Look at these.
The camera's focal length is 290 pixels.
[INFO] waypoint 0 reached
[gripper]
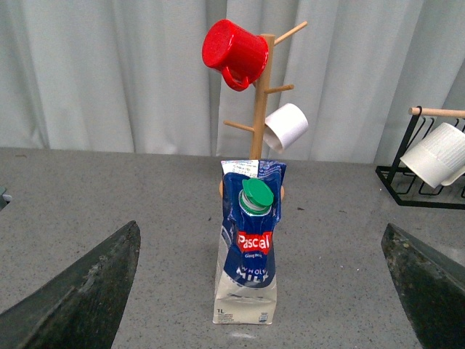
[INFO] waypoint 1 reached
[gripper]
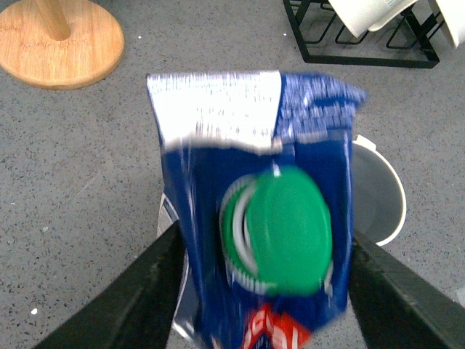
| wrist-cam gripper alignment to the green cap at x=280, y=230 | 0.1cm to the right, then 2.1cm up |
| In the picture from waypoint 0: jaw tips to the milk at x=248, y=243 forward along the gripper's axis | 11.7cm |
